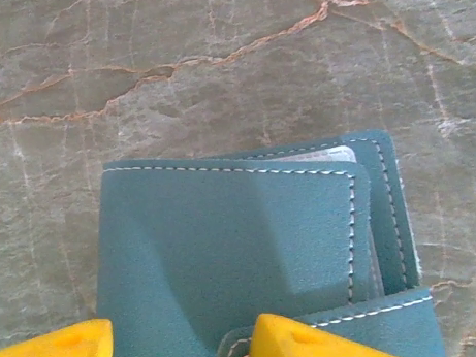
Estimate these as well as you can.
| the card holder at 222,244 ahead of fingertips along the gripper's axis (cm) | 0.8 |
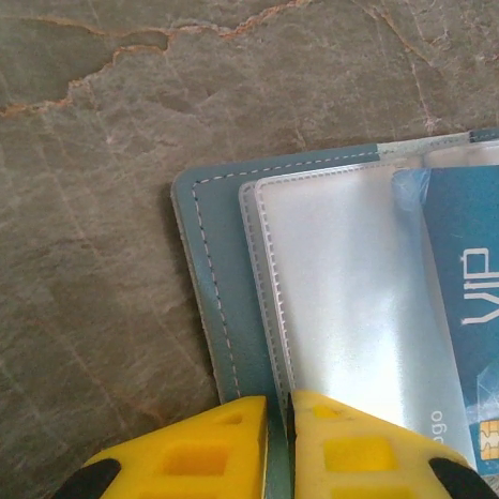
| the blue credit card at 493,311 ahead of fingertips along the gripper's axis (cm) | 2.6 |
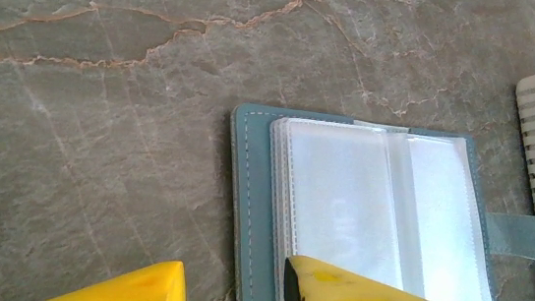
| the card holder at 367,212 ahead of fingertips along the gripper's axis (cm) | 4.7 |
